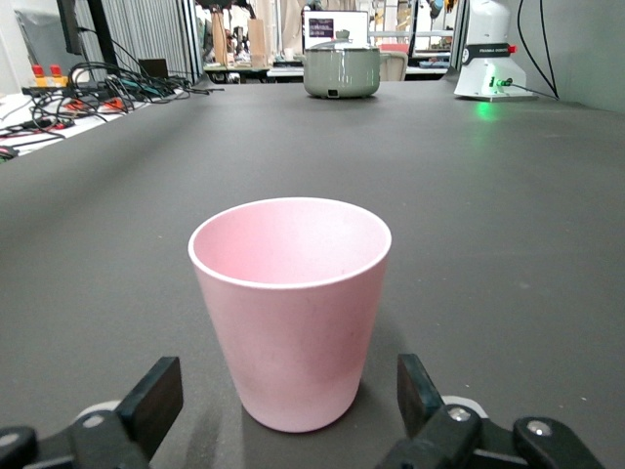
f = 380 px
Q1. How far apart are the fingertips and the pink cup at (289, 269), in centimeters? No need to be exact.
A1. 5cm

